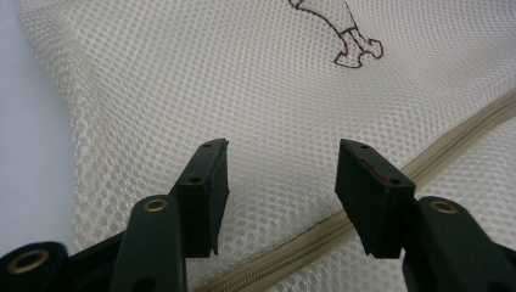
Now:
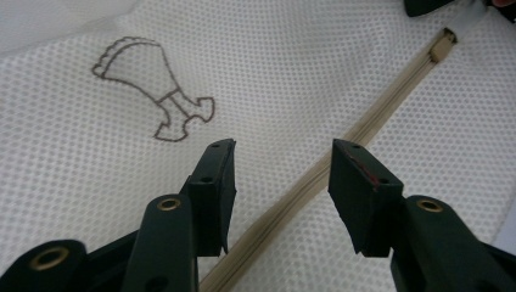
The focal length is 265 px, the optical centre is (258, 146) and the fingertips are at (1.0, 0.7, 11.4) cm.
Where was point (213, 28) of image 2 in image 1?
out of view
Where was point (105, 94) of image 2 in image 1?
[297, 21]
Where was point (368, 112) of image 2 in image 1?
out of view
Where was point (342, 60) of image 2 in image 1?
out of view
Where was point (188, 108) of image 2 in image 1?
[363, 44]
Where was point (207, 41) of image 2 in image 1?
out of view
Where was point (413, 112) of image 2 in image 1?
out of view
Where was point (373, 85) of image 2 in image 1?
out of view
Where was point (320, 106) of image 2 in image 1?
[493, 53]
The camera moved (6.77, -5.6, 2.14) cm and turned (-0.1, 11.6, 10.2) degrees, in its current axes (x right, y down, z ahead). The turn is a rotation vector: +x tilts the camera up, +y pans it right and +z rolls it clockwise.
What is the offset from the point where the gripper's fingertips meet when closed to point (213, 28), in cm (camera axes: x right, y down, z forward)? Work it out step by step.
Match in image 1: out of view, so can't triangulate
Depth by eye ≈ 20.4 cm
Right of the camera = (x − centre x) × depth / focal length = (213 − 258) × 20.4 / 265 = -3.5 cm
Down from the camera = (y − centre y) × depth / focal length = (28 − 146) × 20.4 / 265 = -9.1 cm
Offset = (right, down, depth) − fingertips = (-3.5, -9.1, 20.4) − (1.0, 0.7, 11.4) = (-4.5, -9.8, 9.0) cm
Would the fingertips close on that exact spot? no
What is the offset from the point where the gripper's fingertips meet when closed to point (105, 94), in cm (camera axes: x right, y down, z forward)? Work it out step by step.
Match in image 1: (297, 21)
Lens distortion: small
With the camera's turn undone = (297, 21) rotated by (0.1, -11.6, -10.2) degrees = (221, 20)
Disparity in x = 221 − 105 = 116 px
Pixels from centre = 221 − 258 = -37 px
Depth = (focal length × move right − pixels from centre × move ahead) / disparity = (265 × 6.77 − (-37) × 2.14) / 116 = (1794.05 − (-79.18)) / 116 = 1873.23 / 116 = 16.1 cm
Right of the camera = (x − centre x) × depth / focal length = (105 − 258) × 16.1 / 265 = -9.3 cm
Down from the camera = (y − centre y) × depth / focal length = (94 − 146) × 16.1 / 265 = -3.2 cm
Offset = (right, down, depth) − fingertips = (-9.3, -3.2, 16.1) − (1.0, 0.7, 11.4) = (-10.3, -3.9, 4.7) cm
Would the fingertips close on that exact spot? no
